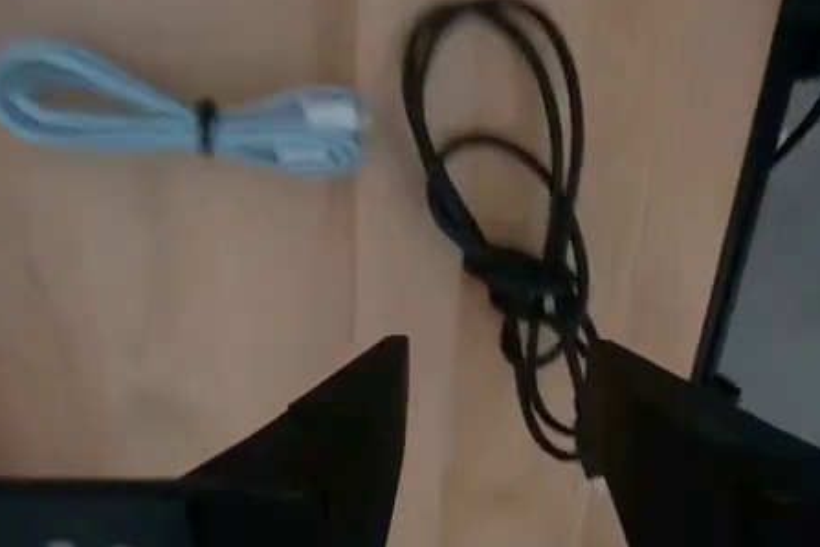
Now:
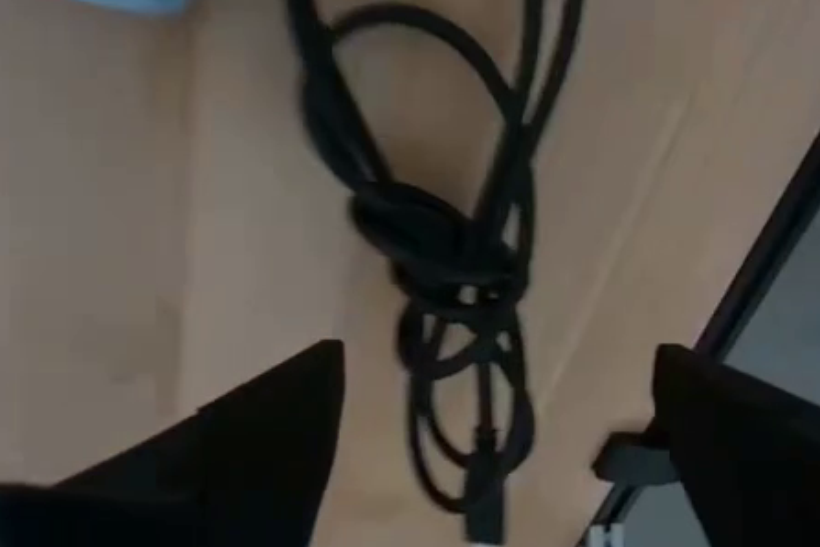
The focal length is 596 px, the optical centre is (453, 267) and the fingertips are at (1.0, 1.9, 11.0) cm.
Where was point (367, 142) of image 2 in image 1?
[468, 215]
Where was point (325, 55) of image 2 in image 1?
[439, 166]
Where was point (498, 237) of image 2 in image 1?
[563, 262]
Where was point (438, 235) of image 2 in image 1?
[523, 271]
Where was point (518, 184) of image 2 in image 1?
[569, 228]
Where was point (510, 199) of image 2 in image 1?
[567, 236]
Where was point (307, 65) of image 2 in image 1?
[428, 174]
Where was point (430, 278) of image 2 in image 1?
[521, 296]
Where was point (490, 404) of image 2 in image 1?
[581, 382]
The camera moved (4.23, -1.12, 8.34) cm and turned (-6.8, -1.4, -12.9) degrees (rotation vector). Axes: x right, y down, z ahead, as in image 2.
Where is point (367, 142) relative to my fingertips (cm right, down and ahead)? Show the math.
Match in image 1: (468, 215)
Lens distortion: small
With the camera's turn undone = (468, 215) rotated by (6.8, 1.4, 12.9) degrees = (502, 150)
Disparity in x = 502 - 367 = 135 px
Pixels from centre = 502 - 453 = 49 px
Depth = (focal length * move right - pixels from centre * move ahead) / disparity = (596 * 4.23 - 49 * 8.34) / 135 = (2521.08 - 408.66) / 135 = 2112.42 / 135 = 15.6 cm
Right of the camera = (x - centre x) * depth / focal length = (367 - 453) * 15.6 / 596 = -2.3 cm
Down from the camera = (y - centre y) * depth / focal length = (142 - 267) * 15.6 / 596 = -3.3 cm
Offset = (right, down, depth) - fingertips = (-2.3, -3.3, 15.6) - (1.0, 1.9, 11.0) = (-3.3, -5.2, 4.6) cm
Between the fingers? no
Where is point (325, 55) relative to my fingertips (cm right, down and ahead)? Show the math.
Match in image 1: (439, 166)
Lens distortion: small
With the camera's turn undone = (439, 166) rotated by (6.8, 1.4, 12.9) degrees = (485, 93)
Disparity in x = 485 - 325 = 160 px
Pixels from centre = 485 - 453 = 32 px
Depth = (focal length * move right - pixels from centre * move ahead) / disparity = (596 * 4.23 - 32 * 8.34) / 160 = (2521.08 - 266.88) / 160 = 2254.2 / 160 = 14.1 cm
Right of the camera = (x - centre x) * depth / focal length = (325 - 453) * 14.1 / 596 = -3.0 cm
Down from the camera = (y - centre y) * depth / focal length = (55 - 267) * 14.1 / 596 = -5.0 cm
Offset = (right, down, depth) - fingertips = (-3.0, -5.0, 14.1) - (1.0, 1.9, 11.0) = (-4.0, -6.9, 3.1) cm
Between the fingers? no
